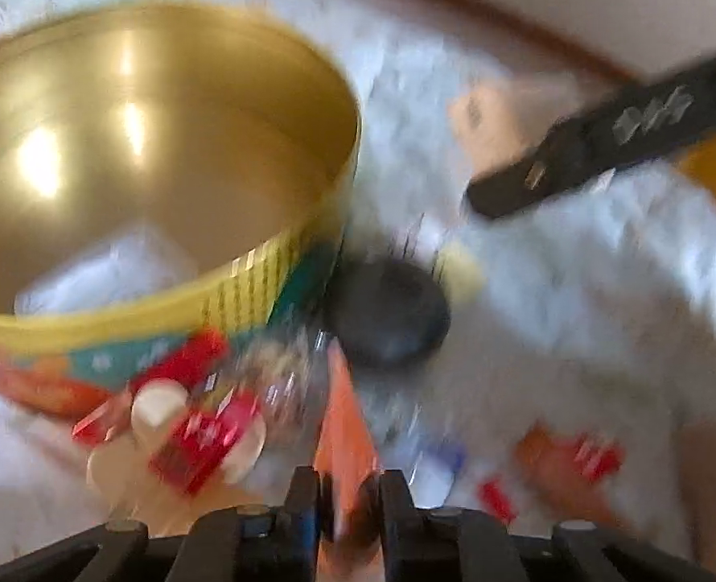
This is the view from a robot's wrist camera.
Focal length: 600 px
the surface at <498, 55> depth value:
1868 mm
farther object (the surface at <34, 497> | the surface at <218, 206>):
the surface at <218, 206>
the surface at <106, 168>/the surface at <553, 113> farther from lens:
the surface at <106, 168>
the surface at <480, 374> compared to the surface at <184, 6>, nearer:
the surface at <480, 374>
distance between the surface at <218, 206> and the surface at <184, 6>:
149 mm
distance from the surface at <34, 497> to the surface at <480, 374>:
224 mm
